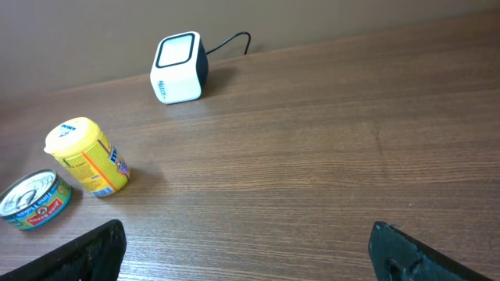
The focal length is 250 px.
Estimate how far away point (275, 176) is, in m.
0.283
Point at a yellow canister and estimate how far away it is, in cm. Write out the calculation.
Location: (79, 145)
Edge pixels: (58, 125), (123, 185)
Apparent size = sqrt((123 - 58)**2 + (185 - 125)**2) = 88 px
True size ~ 10.1 cm
Depth = focal length * true size / apparent size = 250 * 10.1 / 88 = 28.7 cm
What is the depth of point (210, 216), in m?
0.263
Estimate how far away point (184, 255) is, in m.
0.236
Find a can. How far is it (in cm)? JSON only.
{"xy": [35, 198], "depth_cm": 30.4}
